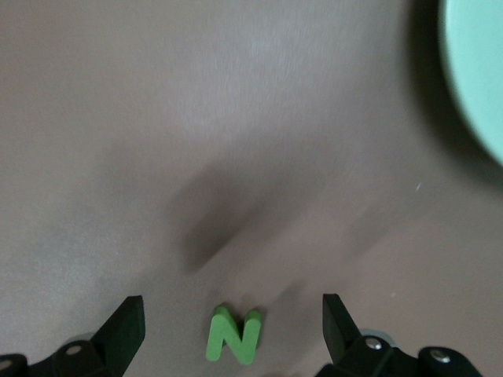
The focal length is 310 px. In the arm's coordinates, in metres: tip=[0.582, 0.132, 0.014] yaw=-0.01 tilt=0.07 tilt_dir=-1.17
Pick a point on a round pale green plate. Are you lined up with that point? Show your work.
Round pale green plate: pixel (470, 29)
Where the gripper would land: (234, 282)
Offset right in the picture ≈ 0.126 m
Offset up in the picture ≈ 0.140 m
Picture right, in the arm's axes = (cos(yaw), sin(yaw)) = (cos(-0.01), sin(-0.01)) = (1.000, -0.010)
Picture up, in the arm's axes = (-sin(yaw), cos(yaw)) = (0.010, 1.000)
Move = offset right · picture right + offset up · picture up = 0.126 · (1.000, -0.010) + 0.140 · (0.010, 1.000) = (0.127, 0.139) m
Target = tip + move = (0.582, 0.132) + (0.127, 0.139) = (0.709, 0.271) m
Distance to move = √(0.127² + 0.139²) = 0.188 m
Lined up (within 0.02 m)? 0.188 ≥ 0.02, so no
